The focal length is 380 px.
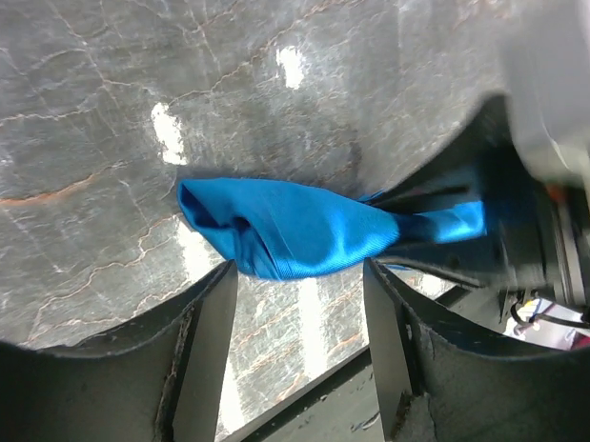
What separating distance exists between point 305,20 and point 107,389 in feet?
0.617

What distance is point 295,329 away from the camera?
252mm

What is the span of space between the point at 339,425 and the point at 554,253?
10.09 inches

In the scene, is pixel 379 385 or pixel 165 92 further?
pixel 165 92

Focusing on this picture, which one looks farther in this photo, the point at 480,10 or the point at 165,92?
the point at 480,10

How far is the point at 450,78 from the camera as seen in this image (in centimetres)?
27.2

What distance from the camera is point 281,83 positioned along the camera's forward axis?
7.52 inches

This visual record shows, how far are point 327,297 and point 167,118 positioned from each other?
0.524ft

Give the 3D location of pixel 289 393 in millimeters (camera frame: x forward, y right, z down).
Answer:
(268, -4, 125)

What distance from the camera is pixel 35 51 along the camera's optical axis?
13.1 cm

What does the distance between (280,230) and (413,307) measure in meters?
0.084

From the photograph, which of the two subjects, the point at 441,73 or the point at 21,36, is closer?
the point at 21,36

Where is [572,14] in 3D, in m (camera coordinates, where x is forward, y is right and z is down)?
(0.083, 0.063, -0.047)

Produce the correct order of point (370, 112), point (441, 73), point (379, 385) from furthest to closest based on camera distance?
point (441, 73) > point (370, 112) > point (379, 385)

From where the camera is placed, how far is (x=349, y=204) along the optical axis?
0.645ft

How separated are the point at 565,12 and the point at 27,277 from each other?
0.637 ft

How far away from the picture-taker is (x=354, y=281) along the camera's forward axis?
0.898 feet

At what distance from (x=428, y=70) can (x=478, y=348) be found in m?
0.236

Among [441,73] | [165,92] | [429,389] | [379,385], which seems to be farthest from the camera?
[441,73]

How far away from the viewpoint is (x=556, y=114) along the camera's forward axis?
0.289 feet

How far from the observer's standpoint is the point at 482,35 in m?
0.280

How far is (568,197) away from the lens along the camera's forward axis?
0.420 feet

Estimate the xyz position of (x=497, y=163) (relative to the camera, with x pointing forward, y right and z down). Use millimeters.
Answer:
(159, 88, -25)
